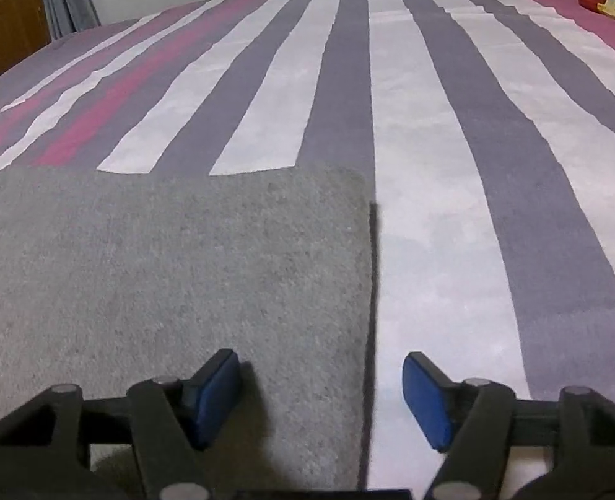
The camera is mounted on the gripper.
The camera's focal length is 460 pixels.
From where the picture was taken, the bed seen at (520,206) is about 8.1 inches away.
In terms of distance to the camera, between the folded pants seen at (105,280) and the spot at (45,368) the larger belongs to the folded pants seen at (105,280).
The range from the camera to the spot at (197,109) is 14.7 inches.
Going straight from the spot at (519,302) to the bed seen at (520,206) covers 2.4 inches.
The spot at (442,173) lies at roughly 9.4 inches from the camera.
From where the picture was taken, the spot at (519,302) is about 6.5 inches away.
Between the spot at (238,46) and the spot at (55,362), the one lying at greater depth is the spot at (238,46).
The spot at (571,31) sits 17.2 inches from the camera.
